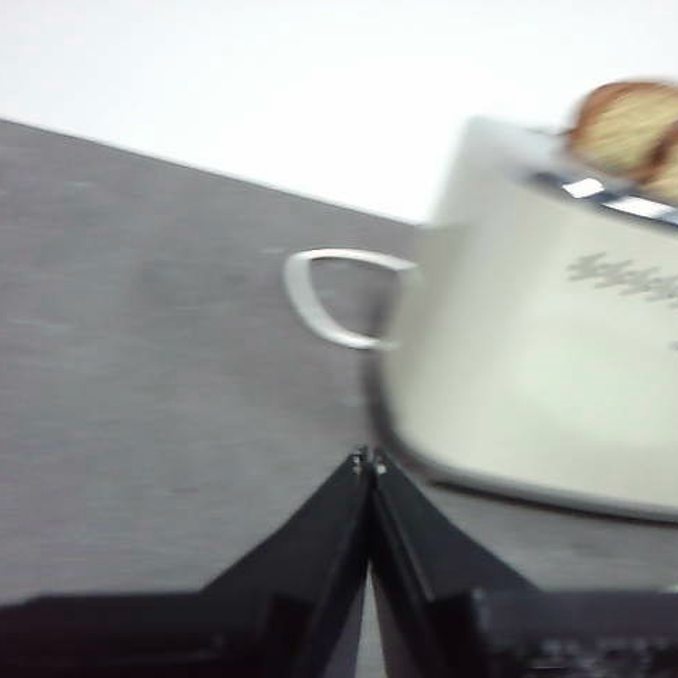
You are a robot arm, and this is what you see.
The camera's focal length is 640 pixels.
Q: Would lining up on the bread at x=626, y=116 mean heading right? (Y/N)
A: Y
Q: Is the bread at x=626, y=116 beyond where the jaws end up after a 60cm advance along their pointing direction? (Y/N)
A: N
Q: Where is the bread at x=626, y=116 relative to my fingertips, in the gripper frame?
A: right by 14.6cm, up by 6.3cm, forward by 27.0cm
